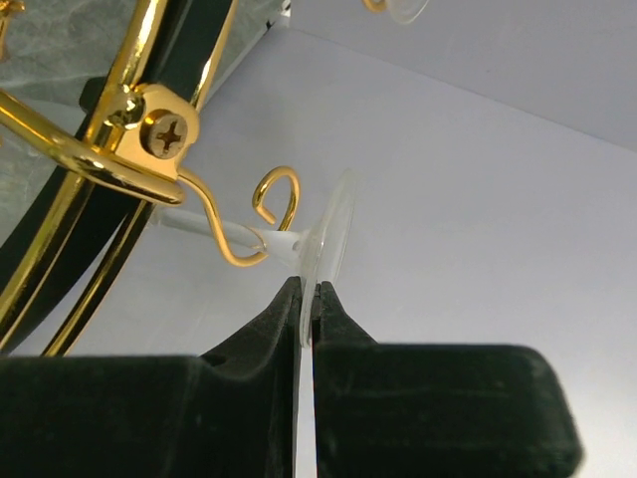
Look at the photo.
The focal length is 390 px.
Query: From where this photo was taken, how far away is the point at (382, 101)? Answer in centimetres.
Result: 50.4 cm
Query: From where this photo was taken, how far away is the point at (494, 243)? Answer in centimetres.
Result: 42.3 cm
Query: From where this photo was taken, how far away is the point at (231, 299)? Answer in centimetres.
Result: 43.2 cm
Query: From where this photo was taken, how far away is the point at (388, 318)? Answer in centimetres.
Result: 40.8 cm
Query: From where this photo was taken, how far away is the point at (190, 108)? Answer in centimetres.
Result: 6.7 cm
